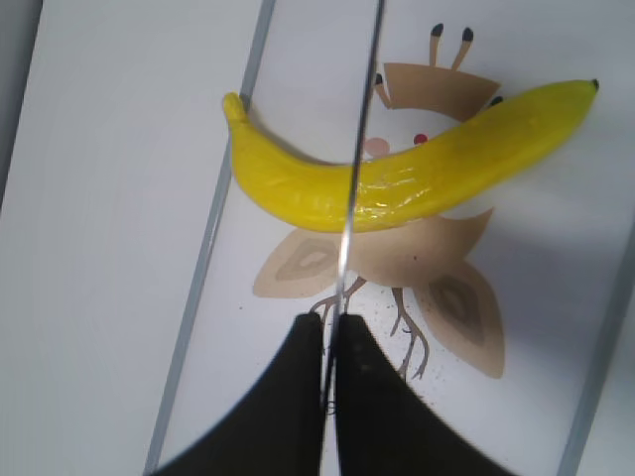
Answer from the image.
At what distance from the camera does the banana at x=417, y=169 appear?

It's 0.225 m away.

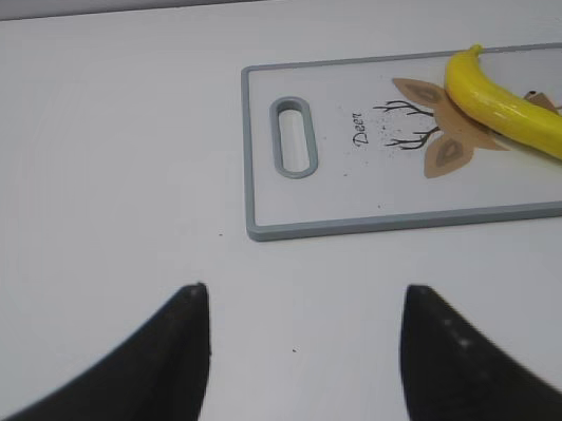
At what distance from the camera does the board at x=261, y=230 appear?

It's 0.425 m away.

